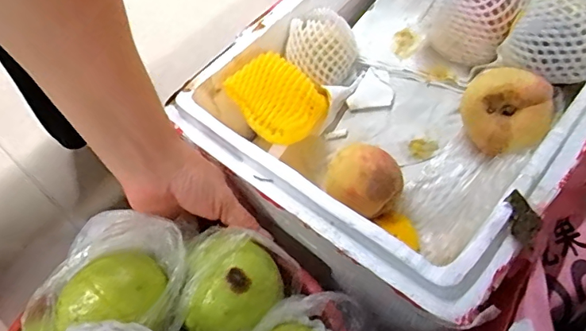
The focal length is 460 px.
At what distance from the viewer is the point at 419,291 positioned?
0.314 metres

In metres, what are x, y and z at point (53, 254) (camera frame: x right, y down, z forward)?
(-0.301, 0.111, 0.584)

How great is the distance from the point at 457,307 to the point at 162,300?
20.8cm

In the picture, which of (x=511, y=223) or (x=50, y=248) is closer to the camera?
(x=511, y=223)

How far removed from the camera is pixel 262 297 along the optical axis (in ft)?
1.151

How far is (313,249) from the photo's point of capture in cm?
38.4

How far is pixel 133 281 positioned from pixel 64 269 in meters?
0.050

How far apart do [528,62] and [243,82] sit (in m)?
0.249

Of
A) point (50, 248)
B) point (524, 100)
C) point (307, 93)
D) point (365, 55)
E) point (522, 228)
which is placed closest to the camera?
point (522, 228)

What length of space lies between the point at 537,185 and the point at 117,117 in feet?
0.991

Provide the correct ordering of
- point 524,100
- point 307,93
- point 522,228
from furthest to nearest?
point 307,93 > point 524,100 > point 522,228

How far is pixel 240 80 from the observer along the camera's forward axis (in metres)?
0.425

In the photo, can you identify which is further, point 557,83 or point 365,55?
point 365,55

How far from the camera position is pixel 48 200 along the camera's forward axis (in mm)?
619

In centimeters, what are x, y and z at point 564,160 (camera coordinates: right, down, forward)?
(20.0, -0.4, 34.3)

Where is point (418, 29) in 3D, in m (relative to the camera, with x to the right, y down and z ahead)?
(0.125, -0.136, 0.465)

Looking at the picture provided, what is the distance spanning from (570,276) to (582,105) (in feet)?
0.451

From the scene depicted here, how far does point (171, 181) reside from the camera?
350 mm

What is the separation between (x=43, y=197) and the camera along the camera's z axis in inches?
24.51

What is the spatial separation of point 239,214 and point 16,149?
0.470 metres

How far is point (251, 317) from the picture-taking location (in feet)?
1.110

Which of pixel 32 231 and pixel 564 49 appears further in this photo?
pixel 32 231

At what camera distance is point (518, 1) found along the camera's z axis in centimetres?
43.0
